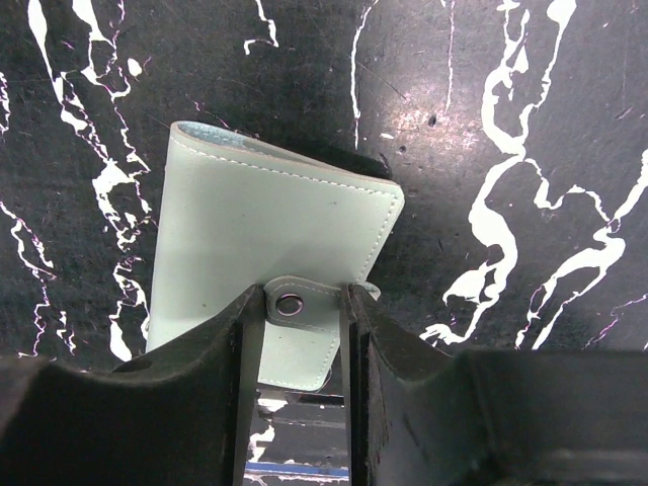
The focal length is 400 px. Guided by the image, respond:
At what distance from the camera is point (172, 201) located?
12.6 cm

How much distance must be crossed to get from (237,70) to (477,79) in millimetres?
72

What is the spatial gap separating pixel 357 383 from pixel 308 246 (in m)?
0.051

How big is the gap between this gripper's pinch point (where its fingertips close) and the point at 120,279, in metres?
0.076

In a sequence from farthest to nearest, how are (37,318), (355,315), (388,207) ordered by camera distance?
1. (37,318)
2. (388,207)
3. (355,315)

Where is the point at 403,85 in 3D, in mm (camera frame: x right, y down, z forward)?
(24, -49, 119)

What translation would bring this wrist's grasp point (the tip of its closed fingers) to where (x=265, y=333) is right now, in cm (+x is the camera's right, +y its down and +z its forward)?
(-1.5, 1.8, 0.8)

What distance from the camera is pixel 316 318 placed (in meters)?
0.153

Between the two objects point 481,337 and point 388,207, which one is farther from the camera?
point 481,337

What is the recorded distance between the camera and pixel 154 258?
0.511 feet

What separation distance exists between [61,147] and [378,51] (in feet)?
0.351

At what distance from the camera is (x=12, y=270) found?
0.159 meters

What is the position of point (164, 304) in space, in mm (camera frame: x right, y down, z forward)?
(-60, 22, 149)

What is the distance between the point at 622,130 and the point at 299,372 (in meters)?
0.146

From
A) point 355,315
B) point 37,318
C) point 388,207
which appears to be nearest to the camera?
point 355,315

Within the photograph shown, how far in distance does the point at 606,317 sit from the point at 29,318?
252mm

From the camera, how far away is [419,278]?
160mm

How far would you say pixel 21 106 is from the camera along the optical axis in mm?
124

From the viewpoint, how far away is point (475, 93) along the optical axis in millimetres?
121

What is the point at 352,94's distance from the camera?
4.77 inches

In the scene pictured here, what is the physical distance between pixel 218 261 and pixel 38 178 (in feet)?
0.226

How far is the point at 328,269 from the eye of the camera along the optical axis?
0.144 metres

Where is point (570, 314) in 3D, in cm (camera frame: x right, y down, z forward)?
(10.6, 2.9, 17.0)

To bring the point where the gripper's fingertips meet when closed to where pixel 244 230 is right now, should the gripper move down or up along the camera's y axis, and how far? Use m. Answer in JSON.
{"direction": "up", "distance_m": 0.022}

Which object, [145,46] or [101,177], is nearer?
[145,46]

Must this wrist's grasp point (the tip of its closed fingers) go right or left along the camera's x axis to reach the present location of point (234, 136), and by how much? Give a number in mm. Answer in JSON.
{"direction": "left", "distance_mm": 21}
